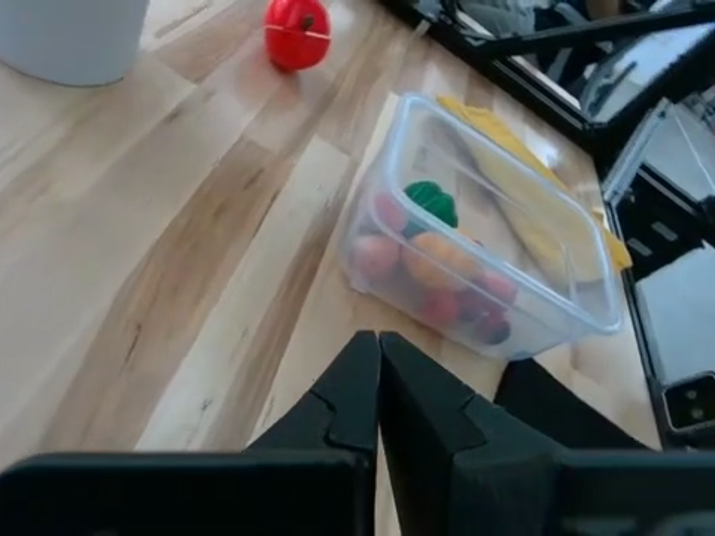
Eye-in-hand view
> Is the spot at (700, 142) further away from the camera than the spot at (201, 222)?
Yep.
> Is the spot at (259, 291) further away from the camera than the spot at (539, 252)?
Nope.
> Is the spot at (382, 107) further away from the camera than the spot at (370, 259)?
Yep.
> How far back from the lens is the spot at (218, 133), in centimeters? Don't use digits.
Thirty-two centimetres.
